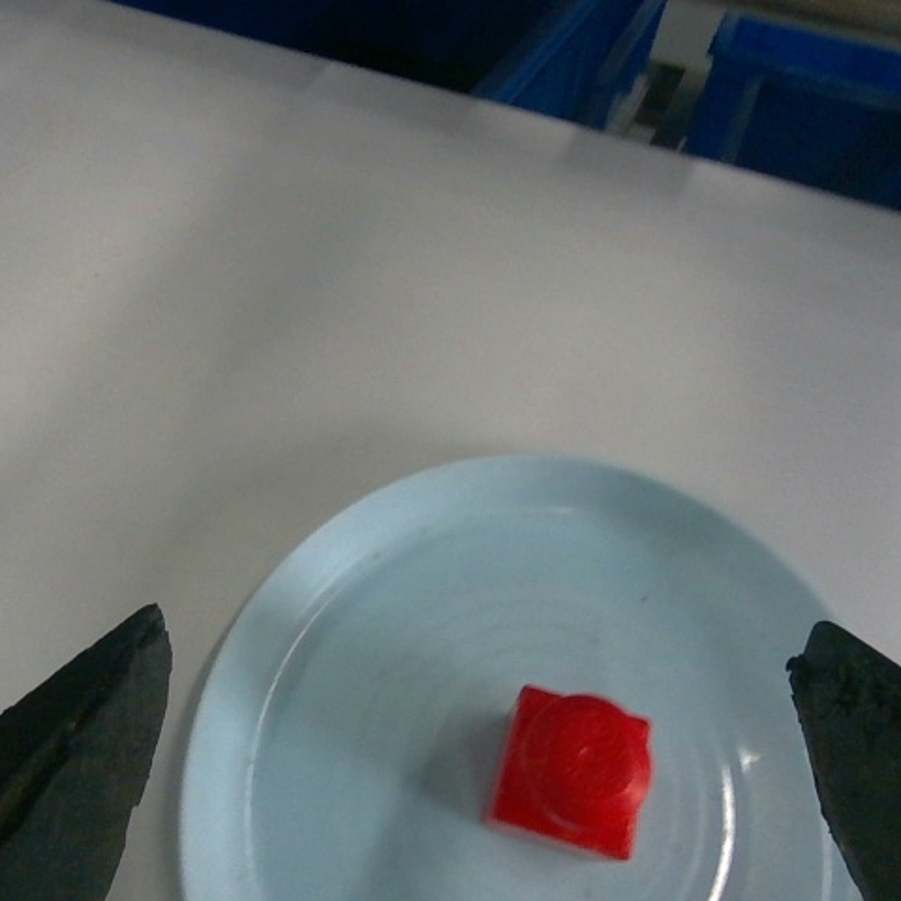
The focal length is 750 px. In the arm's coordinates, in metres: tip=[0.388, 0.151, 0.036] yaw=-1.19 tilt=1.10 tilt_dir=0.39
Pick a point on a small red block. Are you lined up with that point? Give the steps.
Small red block: at (571, 770)
Where the gripper would land, going straight down: (453, 785)
Error right in the picture ≈ 0.022 m
Error up in the picture ≈ -0.006 m
Picture right, in the arm's axes = (cos(yaw), sin(yaw)) = (cos(-1.19), sin(-1.19)) = (0.372, -0.928)
Picture up, in the arm's axes = (-sin(yaw), cos(yaw)) = (0.928, 0.372)
Move = error right · picture right + error up · picture up = 0.022 · (0.372, -0.928) + (-0.006) · (0.928, 0.372) = (0.003, -0.023) m
Target = tip + move = (0.388, 0.151) + (0.003, -0.023) = (0.391, 0.128) m
Length of the move = √(0.003² + (-0.023)²) = 0.023 m
Lined up (within 0.02 m)? 0.023 ≥ 0.02, so no
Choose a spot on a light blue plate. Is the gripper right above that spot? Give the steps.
Light blue plate: at (423, 641)
Where the gripper would land, going straight down: (453, 785)
Error right in the picture ≈ -0.008 m
Error up in the picture ≈ 0.039 m
Picture right, in the arm's axes = (cos(yaw), sin(yaw)) = (cos(-1.19), sin(-1.19)) = (0.372, -0.928)
Picture up, in the arm's axes = (-sin(yaw), cos(yaw)) = (0.928, 0.372)
Move = error right · picture right + error up · picture up = -0.008 · (0.372, -0.928) + 0.039 · (0.928, 0.372) = (0.033, 0.022) m
Target = tip + move = (0.388, 0.151) + (0.033, 0.022) = (0.421, 0.173) m
Length of the move = √(0.033² + 0.022²) = 0.040 m
Lined up (within 0.02 m)? 0.040 ≥ 0.02, so no
